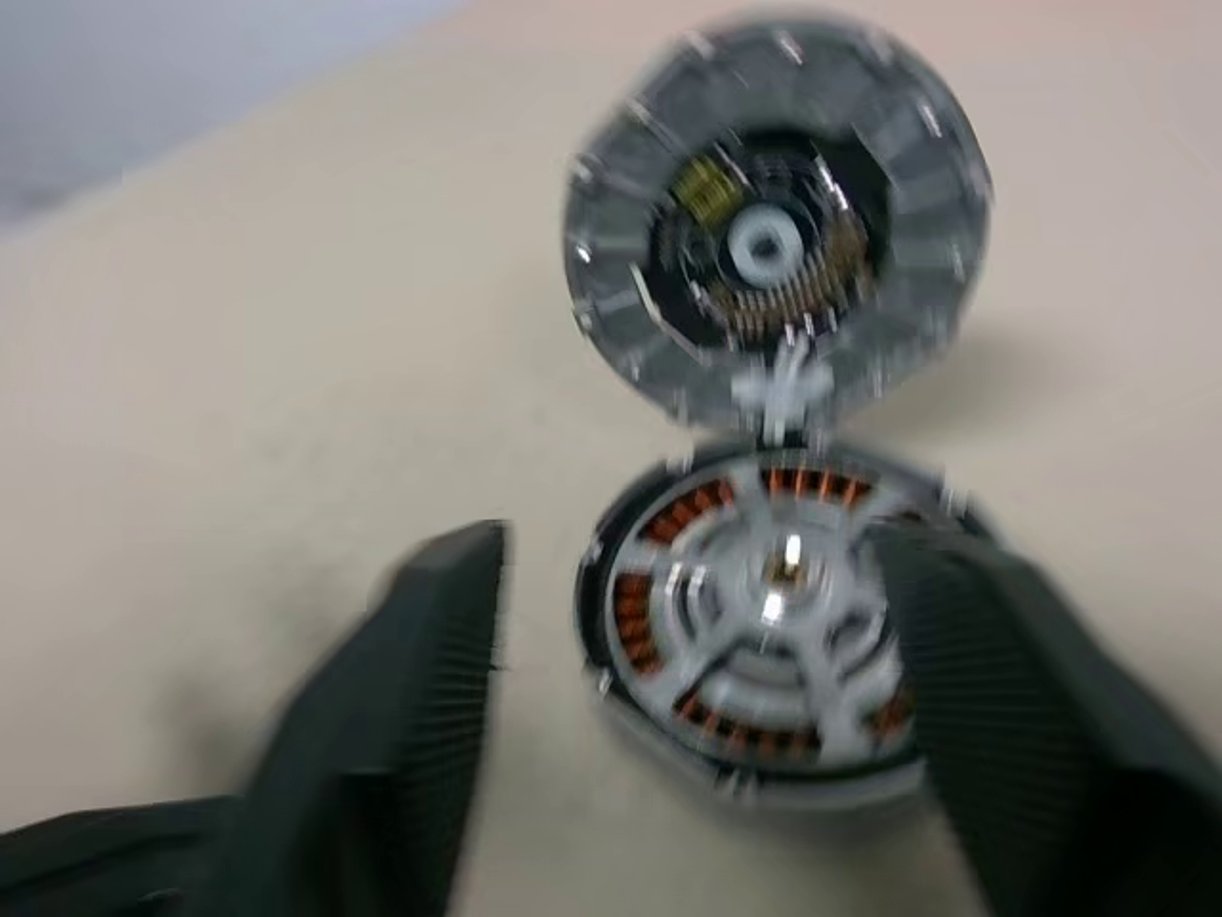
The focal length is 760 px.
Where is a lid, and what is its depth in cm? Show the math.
Position in the image: (778, 211)
Opposite edges: (628, 382), (934, 75)
Size in pixels = √((934 − 628)² + (382 − 75)²) = 433 px
Physical size ≈ 9.1 cm
Distance = focal length × physical size ÷ size in pixels = 760 × 9.1 ÷ 433 = 16.0 cm
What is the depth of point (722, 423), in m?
0.193
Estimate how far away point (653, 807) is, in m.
0.160
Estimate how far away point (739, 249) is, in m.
0.178
